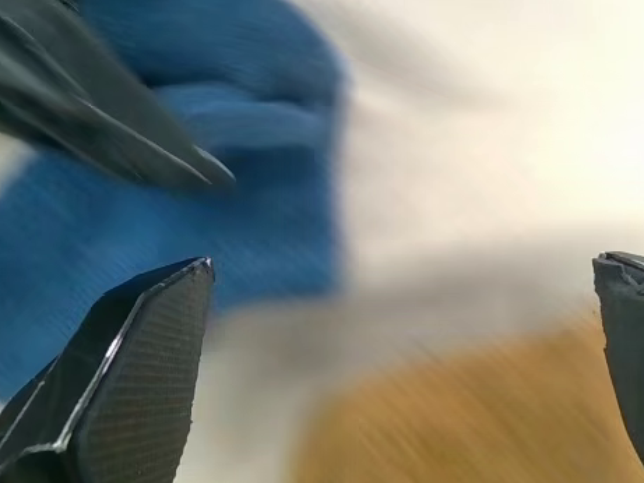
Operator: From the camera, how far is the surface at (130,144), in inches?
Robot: 3.5
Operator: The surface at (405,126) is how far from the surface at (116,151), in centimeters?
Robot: 11.9
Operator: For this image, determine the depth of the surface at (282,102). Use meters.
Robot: 0.137
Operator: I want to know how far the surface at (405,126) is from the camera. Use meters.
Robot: 0.189
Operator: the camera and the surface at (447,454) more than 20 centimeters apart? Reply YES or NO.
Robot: NO
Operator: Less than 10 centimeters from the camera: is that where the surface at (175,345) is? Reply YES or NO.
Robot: YES
